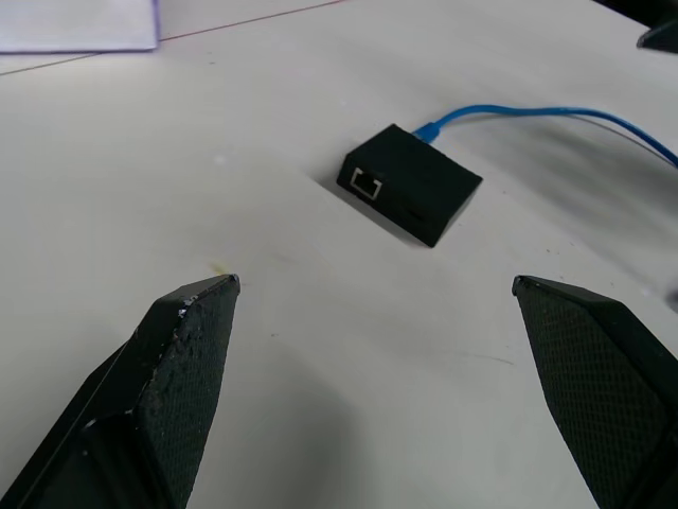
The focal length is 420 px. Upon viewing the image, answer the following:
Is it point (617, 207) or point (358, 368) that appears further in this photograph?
point (617, 207)

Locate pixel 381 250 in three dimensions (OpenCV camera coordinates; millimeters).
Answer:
(18, -2, 178)

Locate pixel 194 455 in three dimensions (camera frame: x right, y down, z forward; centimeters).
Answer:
(-2.5, 3.4, 7.2)

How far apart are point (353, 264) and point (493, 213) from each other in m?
0.092

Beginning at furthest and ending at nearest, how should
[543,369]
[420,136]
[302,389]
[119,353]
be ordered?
[420,136] → [302,389] → [543,369] → [119,353]

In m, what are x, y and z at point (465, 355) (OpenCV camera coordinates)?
(0.042, 0.033, 0.139)

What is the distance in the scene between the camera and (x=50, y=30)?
7.83 inches

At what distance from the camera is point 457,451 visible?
11.9 centimetres

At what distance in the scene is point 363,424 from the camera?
0.122 metres

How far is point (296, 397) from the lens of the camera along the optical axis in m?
0.119

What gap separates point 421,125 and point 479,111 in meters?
0.054

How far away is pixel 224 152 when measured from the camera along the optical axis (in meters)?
0.191

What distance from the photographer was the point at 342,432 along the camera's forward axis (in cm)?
11.9

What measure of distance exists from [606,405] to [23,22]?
0.259 metres

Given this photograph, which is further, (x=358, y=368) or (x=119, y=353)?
(x=358, y=368)

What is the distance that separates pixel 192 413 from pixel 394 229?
5.26 inches

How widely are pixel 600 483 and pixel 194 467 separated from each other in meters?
0.068

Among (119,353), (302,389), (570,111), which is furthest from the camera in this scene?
(570,111)

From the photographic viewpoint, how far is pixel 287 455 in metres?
0.107

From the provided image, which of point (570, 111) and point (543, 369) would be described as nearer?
point (543, 369)

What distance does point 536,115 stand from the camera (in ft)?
0.992

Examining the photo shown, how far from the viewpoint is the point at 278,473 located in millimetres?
103

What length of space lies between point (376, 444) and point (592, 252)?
0.163 m
